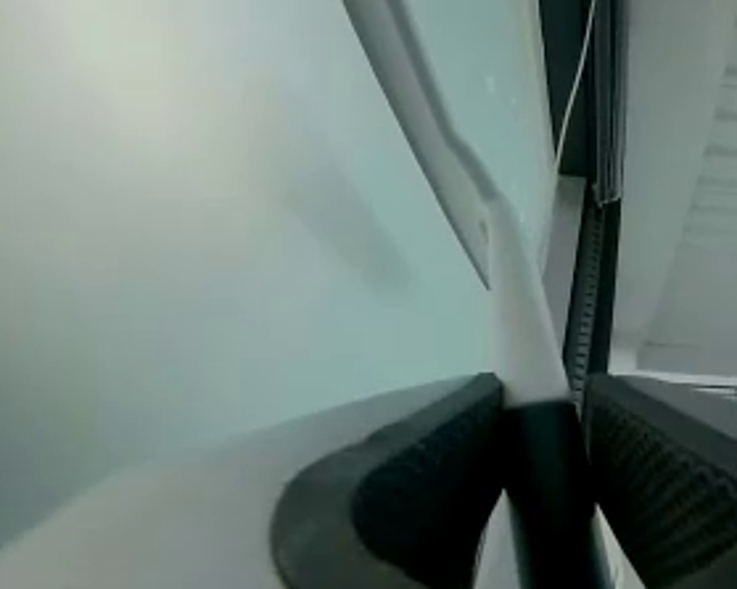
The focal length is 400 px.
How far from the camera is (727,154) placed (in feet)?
3.84

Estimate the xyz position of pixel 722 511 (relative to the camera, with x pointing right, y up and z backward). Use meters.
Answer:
(0.055, -0.043, -0.050)

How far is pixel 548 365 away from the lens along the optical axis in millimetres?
100

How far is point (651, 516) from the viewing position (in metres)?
0.07

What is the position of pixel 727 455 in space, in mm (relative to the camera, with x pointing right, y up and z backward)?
(57, -33, -51)

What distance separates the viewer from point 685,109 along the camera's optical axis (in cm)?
99.0

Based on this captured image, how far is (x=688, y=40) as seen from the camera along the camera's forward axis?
0.78 m

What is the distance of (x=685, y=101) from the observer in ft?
3.17

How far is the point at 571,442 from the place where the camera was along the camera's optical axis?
0.306 ft

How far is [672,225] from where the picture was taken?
1527mm

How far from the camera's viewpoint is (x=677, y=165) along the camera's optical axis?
3.975 feet
